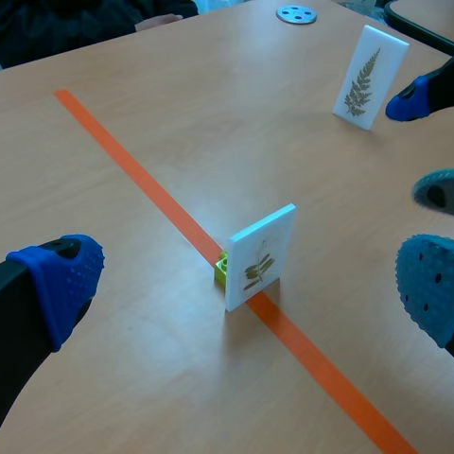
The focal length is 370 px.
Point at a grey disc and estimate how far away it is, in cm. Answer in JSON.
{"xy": [291, 13], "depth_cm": 68.8}
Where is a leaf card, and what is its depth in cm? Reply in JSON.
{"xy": [258, 248], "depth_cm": 28.1}
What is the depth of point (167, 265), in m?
0.344
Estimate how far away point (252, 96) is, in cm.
51.9
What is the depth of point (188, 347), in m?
0.298
